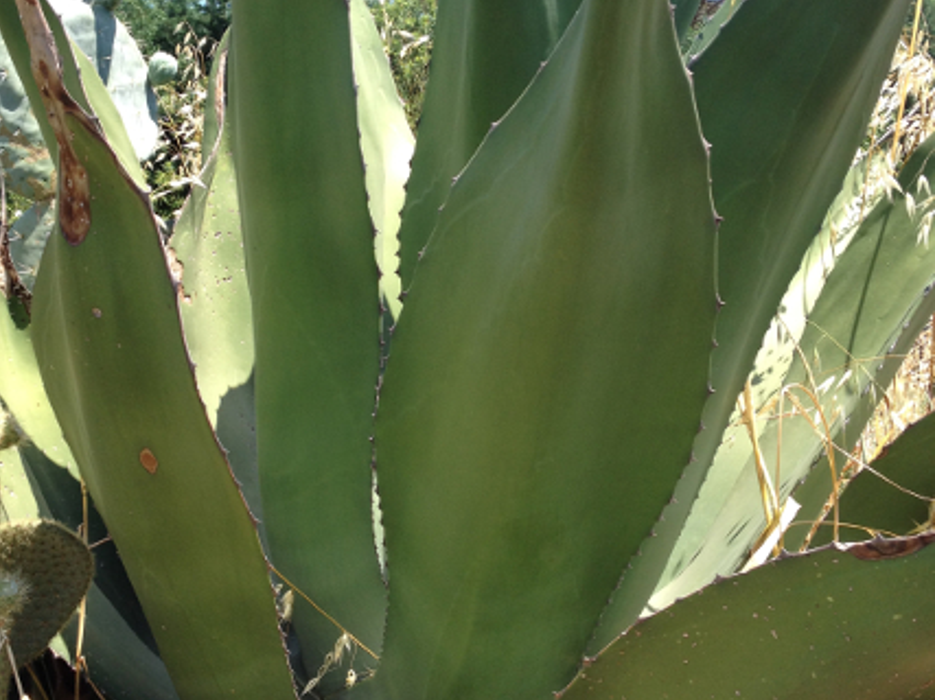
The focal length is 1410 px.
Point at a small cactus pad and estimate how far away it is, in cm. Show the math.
Position in the image: (33, 580)
Edges: (18, 661), (47, 519)
Apparent span = √((47 − 18)² + (661 − 519)²) = 145 px
Actual span ≈ 13.4 cm
Depth = focal length × actual span ÷ apparent span = 1410 × 13.4 ÷ 145 = 130.3 cm
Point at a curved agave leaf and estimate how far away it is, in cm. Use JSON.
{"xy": [550, 362], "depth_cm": 114.6}
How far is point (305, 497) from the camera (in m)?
1.390
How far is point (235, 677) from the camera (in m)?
1.243
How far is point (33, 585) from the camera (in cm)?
129.1
